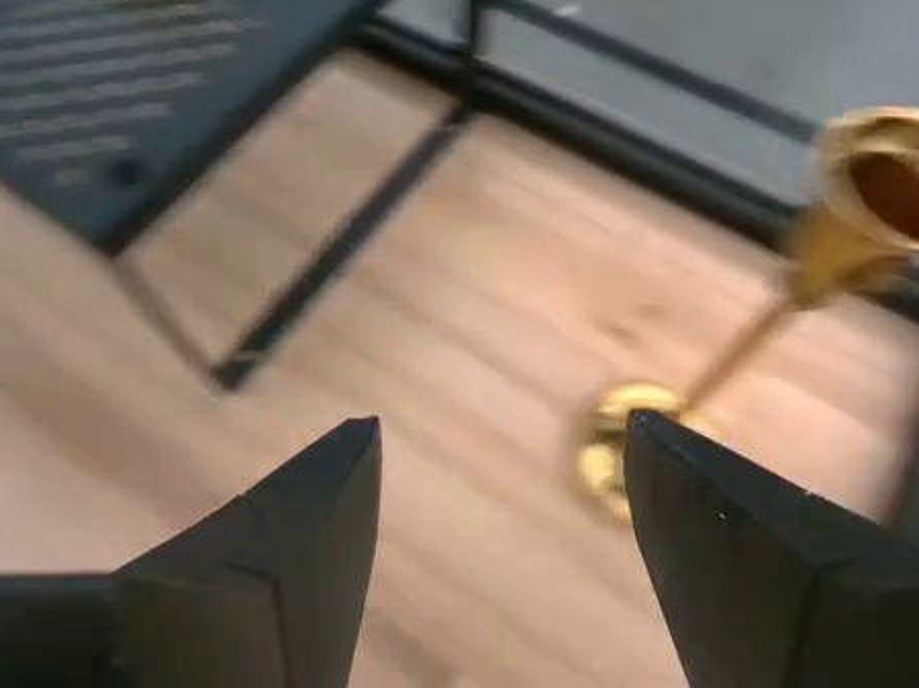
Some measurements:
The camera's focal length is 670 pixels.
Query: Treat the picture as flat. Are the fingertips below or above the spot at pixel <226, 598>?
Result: above
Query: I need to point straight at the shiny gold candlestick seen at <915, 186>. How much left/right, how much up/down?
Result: 81 millimetres to the right; 36 millimetres up
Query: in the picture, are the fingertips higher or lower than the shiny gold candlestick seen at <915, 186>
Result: lower
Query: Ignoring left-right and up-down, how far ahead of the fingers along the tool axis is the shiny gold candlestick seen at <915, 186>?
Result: 34 millimetres
